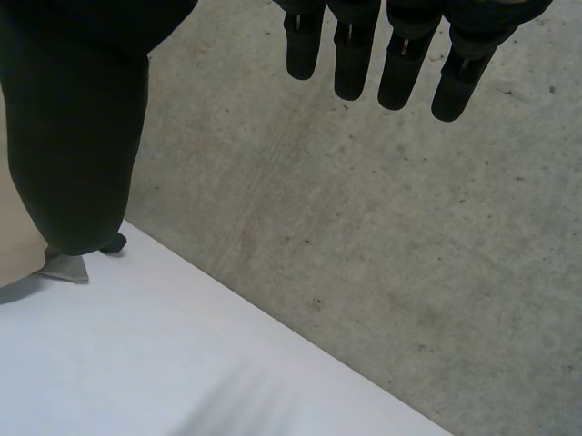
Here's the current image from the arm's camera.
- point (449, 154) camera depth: 62.5 cm
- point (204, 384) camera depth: 42.7 cm
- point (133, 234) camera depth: 74.4 cm
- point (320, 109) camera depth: 68.2 cm
